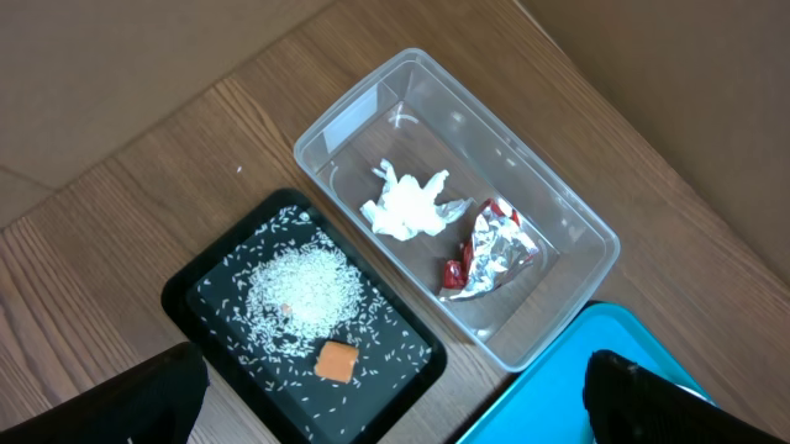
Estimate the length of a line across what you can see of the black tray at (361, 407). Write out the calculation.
True size ≈ 19.8 cm
Edges: (237, 393), (372, 269)
Size in the image = √((372 − 237)² + (393 − 269)²) = 183 px
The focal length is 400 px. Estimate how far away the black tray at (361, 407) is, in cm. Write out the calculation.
Distance from the camera = focal length × true size ÷ size in the image = 400 × 19.8 ÷ 183 = 43.3 cm
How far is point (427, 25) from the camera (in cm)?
55.6
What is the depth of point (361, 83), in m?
0.411
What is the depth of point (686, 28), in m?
0.425
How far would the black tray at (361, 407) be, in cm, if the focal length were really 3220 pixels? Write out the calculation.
Distance from the camera = focal length × true size ÷ size in the image = 3220 × 19.8 ÷ 183 = 348.4 cm
